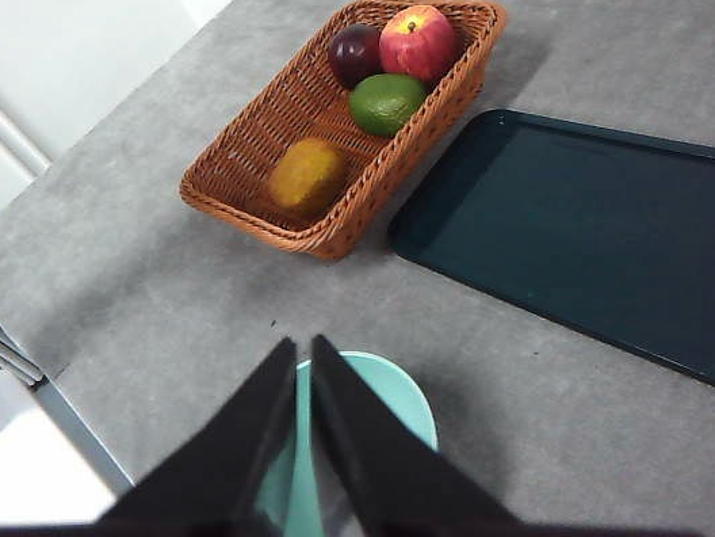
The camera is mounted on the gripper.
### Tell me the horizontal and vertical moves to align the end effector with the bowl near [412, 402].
About 2.4 inches right and 6.0 inches down.

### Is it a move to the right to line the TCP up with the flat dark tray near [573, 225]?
yep

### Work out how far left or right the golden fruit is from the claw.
0.3 inches right, roughly.

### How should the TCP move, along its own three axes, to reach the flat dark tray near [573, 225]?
The gripper should go 7.4 inches right, 3.6 inches down and 11.3 inches forward.

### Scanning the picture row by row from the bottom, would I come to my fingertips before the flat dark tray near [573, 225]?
Yep.

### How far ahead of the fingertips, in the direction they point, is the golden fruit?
I'd say 14.5 inches.

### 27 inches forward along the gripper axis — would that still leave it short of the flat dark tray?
nope

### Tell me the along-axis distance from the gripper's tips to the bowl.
Something like 6.9 inches.

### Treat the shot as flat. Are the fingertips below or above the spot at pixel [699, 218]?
In the shot, the fingertips are below the spot at pixel [699, 218].

